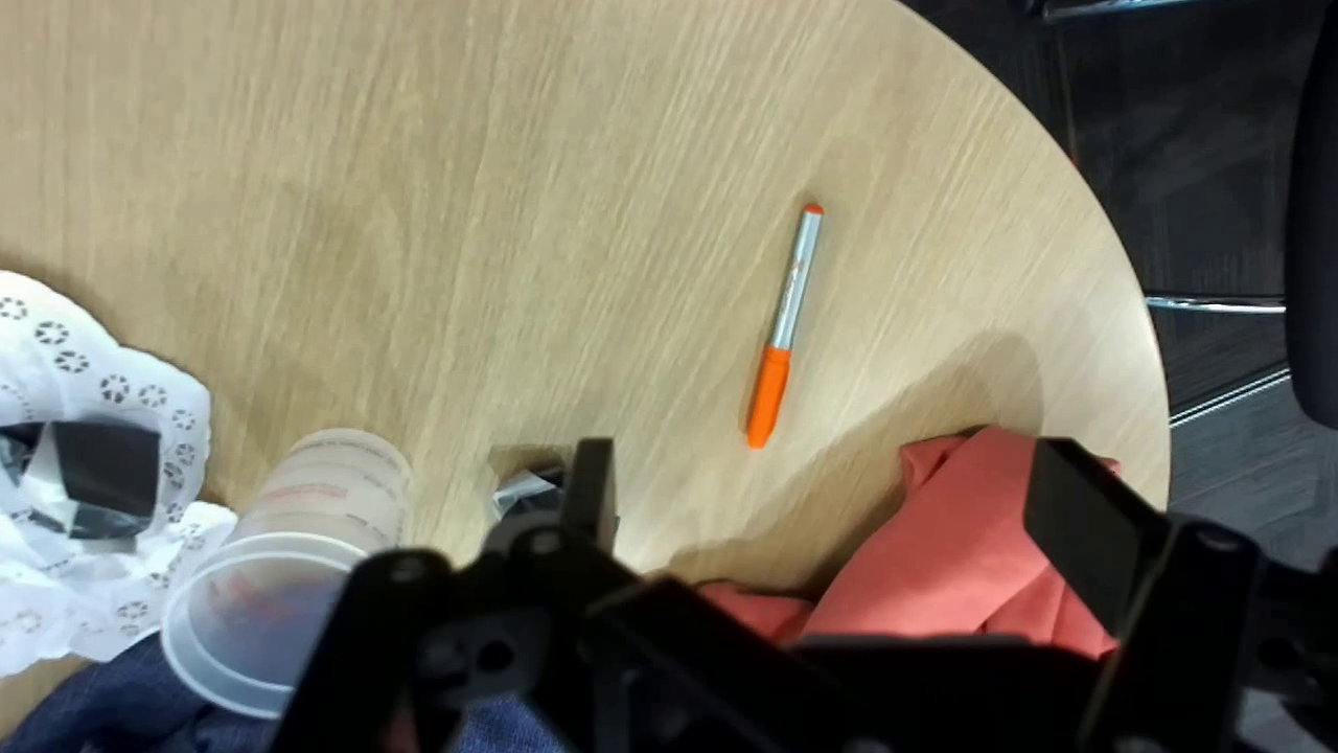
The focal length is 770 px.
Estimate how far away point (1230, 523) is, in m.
1.729
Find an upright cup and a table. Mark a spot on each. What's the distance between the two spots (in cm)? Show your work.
Upright cup: at (315, 506), depth ≈ 32.9 cm
Table: at (439, 210), depth ≈ 34.9 cm
Gap in the image plane ≈ 13.9 cm
Depth gap = 34.9 - 32.9 = 2.0 cm
Total distance = √(gap in the image plane² + depth gap²) = √(13.9² + 2.0²) = 14.0 cm
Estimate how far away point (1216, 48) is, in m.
1.198
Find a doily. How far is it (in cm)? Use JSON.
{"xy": [78, 378], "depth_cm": 35.3}
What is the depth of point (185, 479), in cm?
37.9
